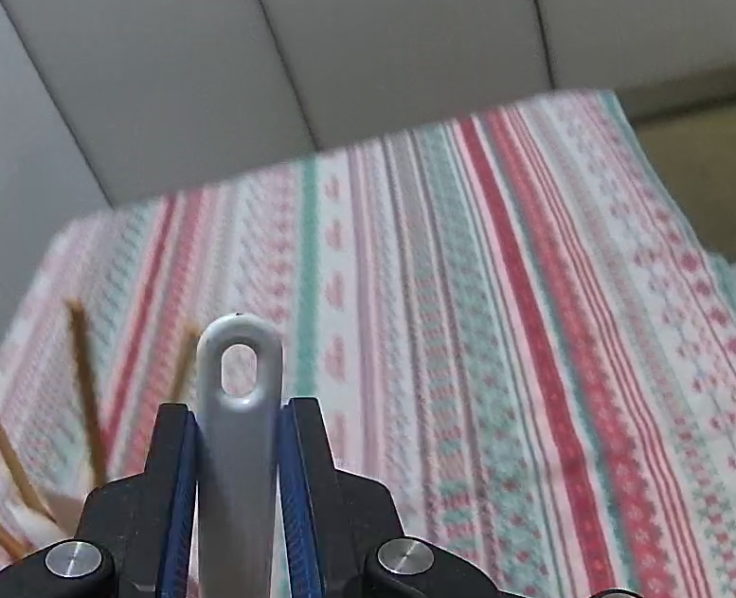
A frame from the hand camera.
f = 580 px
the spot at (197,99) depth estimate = 0.99 m
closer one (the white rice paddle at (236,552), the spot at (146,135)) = the white rice paddle at (236,552)
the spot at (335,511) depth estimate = 0.09 m
